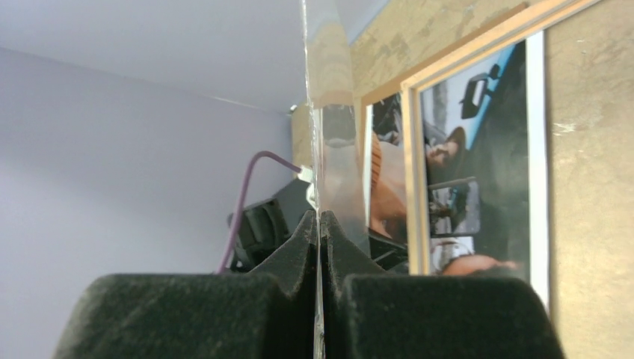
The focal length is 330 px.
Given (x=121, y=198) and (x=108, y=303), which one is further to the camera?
(x=121, y=198)

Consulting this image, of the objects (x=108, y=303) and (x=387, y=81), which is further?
(x=387, y=81)

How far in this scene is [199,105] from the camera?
2.754 feet

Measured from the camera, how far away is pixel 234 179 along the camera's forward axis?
835 mm

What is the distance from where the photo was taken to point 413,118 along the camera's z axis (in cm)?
47.0

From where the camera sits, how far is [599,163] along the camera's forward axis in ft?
0.93

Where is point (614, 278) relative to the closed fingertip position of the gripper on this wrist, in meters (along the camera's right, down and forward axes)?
(0.243, 0.062, 0.116)

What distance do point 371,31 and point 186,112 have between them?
1.628ft

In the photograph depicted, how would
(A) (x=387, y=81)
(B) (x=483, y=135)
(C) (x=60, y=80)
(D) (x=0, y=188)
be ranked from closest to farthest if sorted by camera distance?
(B) (x=483, y=135) < (A) (x=387, y=81) < (D) (x=0, y=188) < (C) (x=60, y=80)

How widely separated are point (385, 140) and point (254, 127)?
18.96 inches

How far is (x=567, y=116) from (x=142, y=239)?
756mm

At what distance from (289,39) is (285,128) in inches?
12.32

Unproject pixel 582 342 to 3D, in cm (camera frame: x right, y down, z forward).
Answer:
(22.6, 13.8, 28.0)

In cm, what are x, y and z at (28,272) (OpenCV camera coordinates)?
(-54.1, 16.1, 58.8)

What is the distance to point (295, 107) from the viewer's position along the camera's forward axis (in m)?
0.92

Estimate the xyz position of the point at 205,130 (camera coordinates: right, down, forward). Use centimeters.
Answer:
(-30.1, -14.0, 83.2)

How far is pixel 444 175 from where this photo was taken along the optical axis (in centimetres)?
42.3

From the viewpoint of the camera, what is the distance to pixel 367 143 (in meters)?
0.58

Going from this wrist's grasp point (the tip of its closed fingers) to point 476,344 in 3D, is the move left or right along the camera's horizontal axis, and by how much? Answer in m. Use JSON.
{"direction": "right", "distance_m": 0.016}

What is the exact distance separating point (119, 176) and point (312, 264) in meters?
0.76

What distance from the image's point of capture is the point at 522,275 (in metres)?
0.33

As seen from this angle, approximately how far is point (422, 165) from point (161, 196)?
0.58m

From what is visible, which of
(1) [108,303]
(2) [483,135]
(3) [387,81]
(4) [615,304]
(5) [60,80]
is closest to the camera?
(1) [108,303]

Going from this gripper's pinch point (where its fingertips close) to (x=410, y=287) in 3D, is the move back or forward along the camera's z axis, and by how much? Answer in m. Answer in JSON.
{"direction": "back", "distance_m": 0.116}

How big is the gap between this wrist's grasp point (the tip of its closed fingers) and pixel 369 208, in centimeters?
41.4

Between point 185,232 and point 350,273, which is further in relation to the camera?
point 185,232

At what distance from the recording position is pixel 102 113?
2.355ft
